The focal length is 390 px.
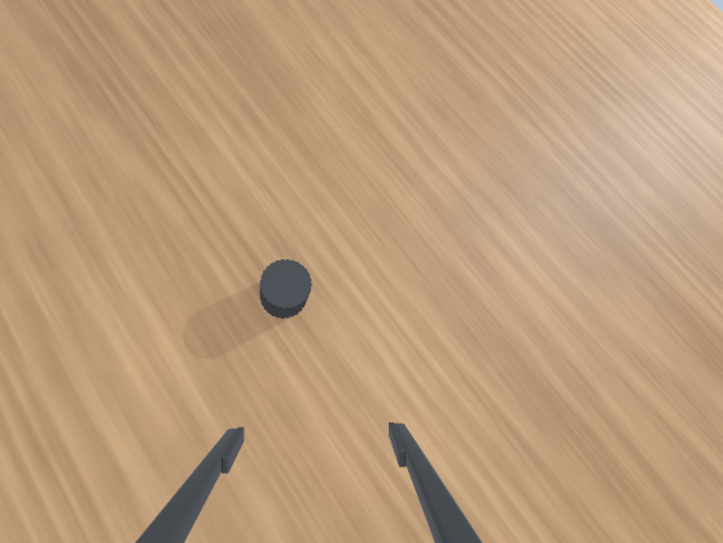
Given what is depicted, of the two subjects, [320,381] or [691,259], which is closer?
[320,381]

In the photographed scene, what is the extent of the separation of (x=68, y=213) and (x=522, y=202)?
0.898ft

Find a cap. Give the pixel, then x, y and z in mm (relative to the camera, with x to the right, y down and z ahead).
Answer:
[285,288], at (-37, 8, 189)

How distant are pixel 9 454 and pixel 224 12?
28.7 centimetres

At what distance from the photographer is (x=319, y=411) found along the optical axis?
194mm

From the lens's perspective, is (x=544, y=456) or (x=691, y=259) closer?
(x=544, y=456)

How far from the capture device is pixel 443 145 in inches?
10.73

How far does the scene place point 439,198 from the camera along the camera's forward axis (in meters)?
0.26

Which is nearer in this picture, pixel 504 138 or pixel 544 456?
pixel 544 456

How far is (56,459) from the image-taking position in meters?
0.16

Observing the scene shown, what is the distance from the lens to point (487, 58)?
0.32 metres

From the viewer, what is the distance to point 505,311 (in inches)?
9.39

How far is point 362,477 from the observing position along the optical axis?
0.621ft

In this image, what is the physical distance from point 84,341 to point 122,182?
3.45 inches

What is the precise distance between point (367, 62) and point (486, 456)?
0.872 feet

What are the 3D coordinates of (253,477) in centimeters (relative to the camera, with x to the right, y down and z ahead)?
(-4.9, 9.2, 17.8)

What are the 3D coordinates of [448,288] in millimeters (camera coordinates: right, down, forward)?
(51, 10, 235)

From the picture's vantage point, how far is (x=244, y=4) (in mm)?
276
